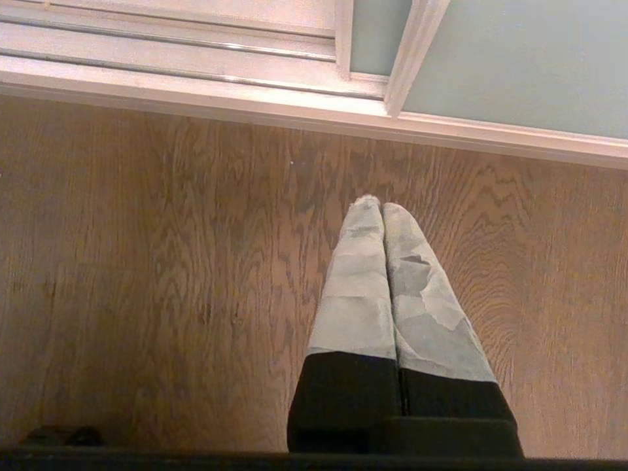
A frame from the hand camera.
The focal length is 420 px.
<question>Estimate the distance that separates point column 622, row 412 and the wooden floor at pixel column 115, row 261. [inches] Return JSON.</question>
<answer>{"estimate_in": 30.0}</answer>
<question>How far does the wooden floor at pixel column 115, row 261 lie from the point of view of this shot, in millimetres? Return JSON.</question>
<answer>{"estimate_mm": 606}</answer>
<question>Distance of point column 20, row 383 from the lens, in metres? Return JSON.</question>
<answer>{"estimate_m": 0.607}</answer>
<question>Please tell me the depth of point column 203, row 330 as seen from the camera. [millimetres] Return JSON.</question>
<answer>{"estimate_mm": 599}</answer>
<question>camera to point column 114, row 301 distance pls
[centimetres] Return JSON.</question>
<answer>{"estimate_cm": 60.5}</answer>
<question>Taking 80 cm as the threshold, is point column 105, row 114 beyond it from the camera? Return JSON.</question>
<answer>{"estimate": false}</answer>
